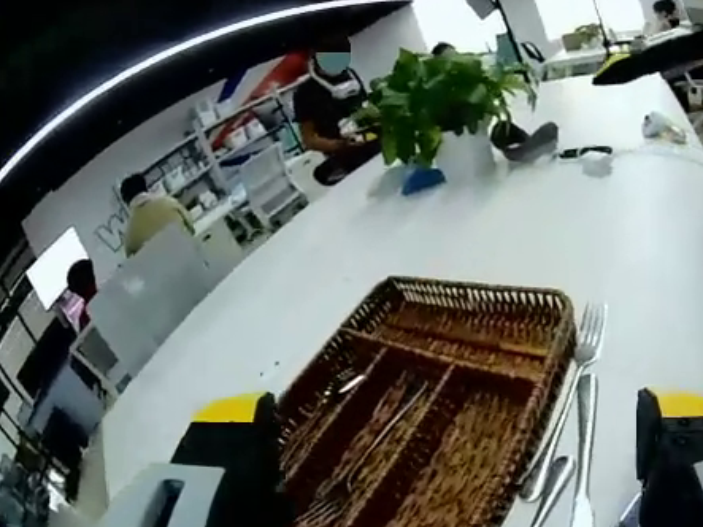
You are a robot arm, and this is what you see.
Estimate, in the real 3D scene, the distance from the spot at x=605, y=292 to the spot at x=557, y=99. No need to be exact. 43 inches.
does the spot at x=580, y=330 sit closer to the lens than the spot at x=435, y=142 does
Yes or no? Yes.
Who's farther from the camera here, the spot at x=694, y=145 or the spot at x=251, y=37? The spot at x=251, y=37.
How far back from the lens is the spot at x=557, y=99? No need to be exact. 39 inches.
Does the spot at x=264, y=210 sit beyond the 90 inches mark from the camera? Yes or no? Yes.
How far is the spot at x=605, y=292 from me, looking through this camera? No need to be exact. 11 inches.
